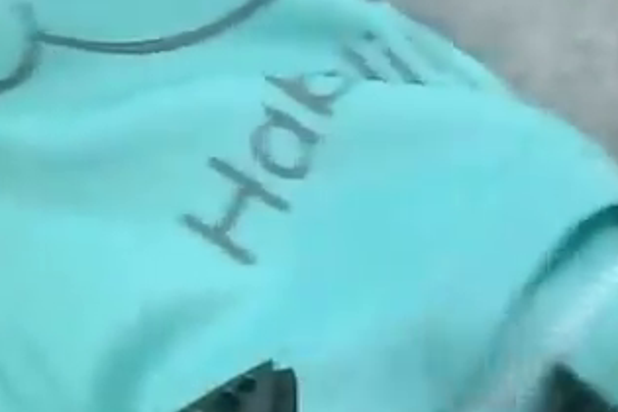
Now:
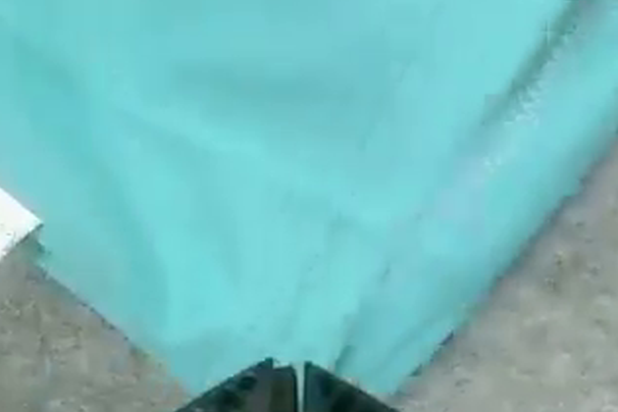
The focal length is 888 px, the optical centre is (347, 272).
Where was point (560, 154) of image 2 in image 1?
out of view
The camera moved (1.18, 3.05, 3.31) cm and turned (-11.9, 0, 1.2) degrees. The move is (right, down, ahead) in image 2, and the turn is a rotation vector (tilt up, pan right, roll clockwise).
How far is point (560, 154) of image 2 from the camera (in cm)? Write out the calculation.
Same point in image 1: out of view, so can't triangulate
Depth ≈ 17.1 cm
